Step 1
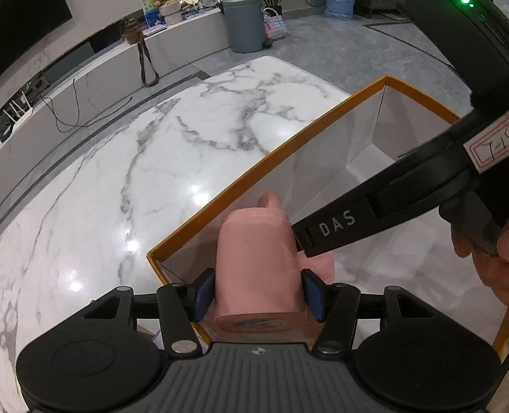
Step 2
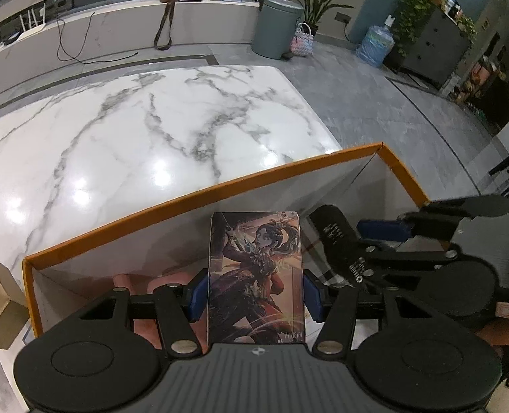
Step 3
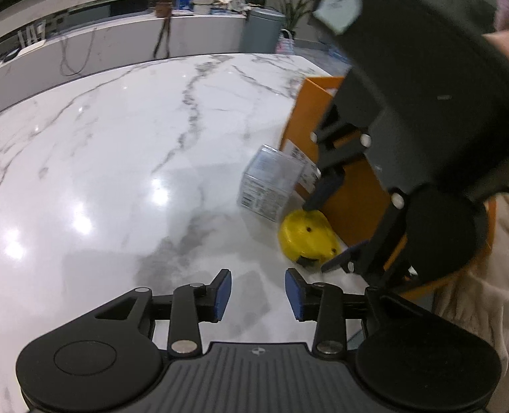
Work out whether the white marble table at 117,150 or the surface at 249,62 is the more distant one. The surface at 249,62 is further away.
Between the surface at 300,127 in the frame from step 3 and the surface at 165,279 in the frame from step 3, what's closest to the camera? Closer: the surface at 165,279 in the frame from step 3
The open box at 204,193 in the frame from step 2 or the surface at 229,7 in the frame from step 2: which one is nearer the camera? I'd say the open box at 204,193 in the frame from step 2.
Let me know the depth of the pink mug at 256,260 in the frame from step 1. Roughly 0.128 m.
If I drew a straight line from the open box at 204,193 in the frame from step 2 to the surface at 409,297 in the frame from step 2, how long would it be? It's about 0.116 m.
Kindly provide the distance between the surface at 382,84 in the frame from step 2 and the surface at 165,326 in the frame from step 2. They're about 2.207 m apart.
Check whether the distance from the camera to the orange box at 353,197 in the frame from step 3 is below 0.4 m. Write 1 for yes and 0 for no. 1
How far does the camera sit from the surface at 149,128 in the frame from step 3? 0.294 m, roughly.
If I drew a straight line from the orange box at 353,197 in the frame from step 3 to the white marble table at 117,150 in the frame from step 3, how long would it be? approx 0.265 m
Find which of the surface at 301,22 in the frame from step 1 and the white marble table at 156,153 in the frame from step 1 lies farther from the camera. The surface at 301,22 in the frame from step 1.
